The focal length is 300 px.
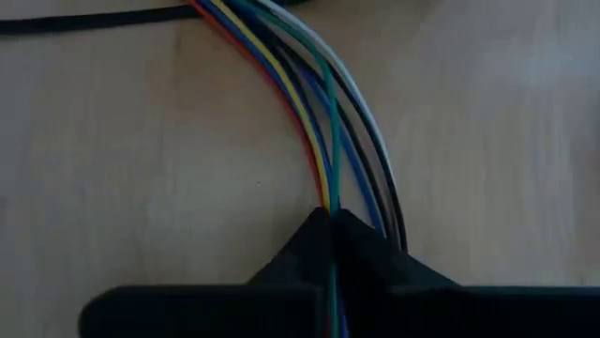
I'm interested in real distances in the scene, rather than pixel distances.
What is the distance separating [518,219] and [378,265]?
8.9 cm

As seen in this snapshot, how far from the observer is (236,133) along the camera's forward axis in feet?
0.364

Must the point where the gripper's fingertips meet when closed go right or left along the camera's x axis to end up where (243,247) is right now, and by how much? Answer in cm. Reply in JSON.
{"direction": "left", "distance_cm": 3.1}

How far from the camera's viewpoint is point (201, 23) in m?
0.117

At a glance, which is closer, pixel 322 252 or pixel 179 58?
pixel 322 252

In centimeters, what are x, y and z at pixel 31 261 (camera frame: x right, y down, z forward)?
(-8.5, 2.8, 9.4)

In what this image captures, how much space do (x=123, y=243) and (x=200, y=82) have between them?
0.062 metres

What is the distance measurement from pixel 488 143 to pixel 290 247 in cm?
9.9

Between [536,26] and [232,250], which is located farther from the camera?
[536,26]

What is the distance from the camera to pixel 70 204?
0.324ft

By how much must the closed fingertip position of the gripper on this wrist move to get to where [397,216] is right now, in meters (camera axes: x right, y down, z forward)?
(0.024, -0.002, 0.002)

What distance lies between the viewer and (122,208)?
0.331 ft

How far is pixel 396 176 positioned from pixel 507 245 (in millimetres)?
52

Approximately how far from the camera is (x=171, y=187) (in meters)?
0.104

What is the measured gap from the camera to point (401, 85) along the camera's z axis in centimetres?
12.4

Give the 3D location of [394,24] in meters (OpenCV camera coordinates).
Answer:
(0.039, -0.062, 0.129)

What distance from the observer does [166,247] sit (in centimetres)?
10.1

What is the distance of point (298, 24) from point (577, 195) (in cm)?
13.5

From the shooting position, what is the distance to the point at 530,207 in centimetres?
12.2

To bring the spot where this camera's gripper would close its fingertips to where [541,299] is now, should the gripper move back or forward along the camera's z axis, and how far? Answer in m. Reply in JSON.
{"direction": "back", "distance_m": 0.074}

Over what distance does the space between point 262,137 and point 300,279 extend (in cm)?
6.3

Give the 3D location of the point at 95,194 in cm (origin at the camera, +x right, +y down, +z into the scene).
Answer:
(-6.9, 0.8, 10.0)

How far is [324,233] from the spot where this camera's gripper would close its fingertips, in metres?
0.026

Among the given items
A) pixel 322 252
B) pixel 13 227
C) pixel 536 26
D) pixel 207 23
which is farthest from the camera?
pixel 536 26

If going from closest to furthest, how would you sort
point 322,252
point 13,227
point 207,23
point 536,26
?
point 322,252
point 13,227
point 207,23
point 536,26

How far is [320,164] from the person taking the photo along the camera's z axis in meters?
0.109
